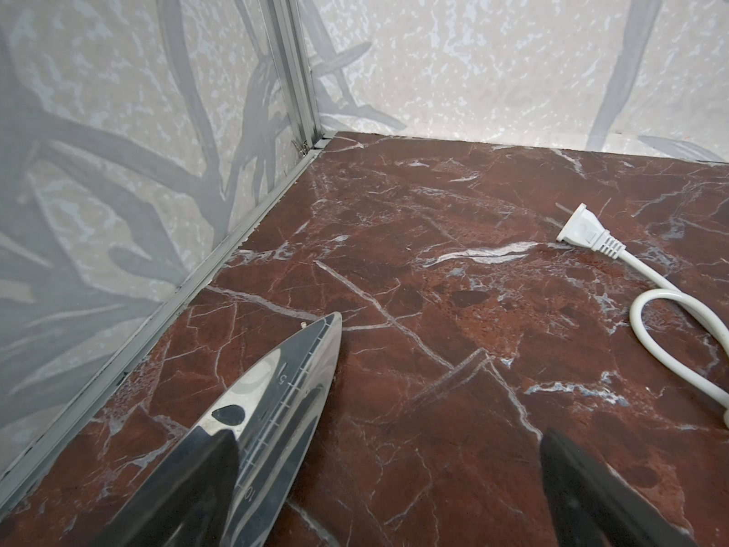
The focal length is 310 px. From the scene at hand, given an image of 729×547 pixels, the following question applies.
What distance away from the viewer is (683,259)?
0.721 ft

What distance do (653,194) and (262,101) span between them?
44.6 cm

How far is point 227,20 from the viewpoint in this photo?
33.4 cm

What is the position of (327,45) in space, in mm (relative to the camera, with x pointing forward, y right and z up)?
(399, -46, 276)

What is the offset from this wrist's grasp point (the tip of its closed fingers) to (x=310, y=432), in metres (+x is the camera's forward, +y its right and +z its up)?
(0.063, -0.034, -0.025)

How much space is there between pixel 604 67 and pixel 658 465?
1.186 ft

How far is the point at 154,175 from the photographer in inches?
11.59

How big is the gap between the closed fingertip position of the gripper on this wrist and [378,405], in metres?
0.087

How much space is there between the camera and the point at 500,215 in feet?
0.908

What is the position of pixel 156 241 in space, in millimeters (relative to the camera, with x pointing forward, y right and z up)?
(305, -195, 29)

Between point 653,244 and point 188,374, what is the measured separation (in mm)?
360

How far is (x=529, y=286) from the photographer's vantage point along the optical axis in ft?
0.724

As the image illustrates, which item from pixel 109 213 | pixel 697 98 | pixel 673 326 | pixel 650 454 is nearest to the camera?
pixel 650 454

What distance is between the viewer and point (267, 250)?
28.1 cm

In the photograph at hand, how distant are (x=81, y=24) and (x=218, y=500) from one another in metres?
0.308

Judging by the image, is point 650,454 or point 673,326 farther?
point 673,326

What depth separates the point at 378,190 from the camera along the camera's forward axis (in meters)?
0.325

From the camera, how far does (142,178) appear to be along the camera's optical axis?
11.21 inches

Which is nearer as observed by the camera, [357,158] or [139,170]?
[139,170]

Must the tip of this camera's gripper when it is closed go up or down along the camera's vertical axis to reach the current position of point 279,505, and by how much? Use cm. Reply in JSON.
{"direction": "down", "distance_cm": 4.6}

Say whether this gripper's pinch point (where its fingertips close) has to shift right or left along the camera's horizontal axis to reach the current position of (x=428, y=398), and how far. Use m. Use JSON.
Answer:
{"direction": "right", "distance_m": 0.031}

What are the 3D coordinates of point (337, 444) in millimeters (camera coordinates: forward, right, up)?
(169, -14, -87)

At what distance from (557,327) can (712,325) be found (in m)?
0.088

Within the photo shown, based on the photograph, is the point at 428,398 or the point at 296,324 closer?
the point at 428,398

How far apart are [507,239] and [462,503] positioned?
0.189 meters

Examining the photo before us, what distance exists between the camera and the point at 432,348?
0.199m

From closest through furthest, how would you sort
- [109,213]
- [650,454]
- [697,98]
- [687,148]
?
[650,454]
[109,213]
[697,98]
[687,148]
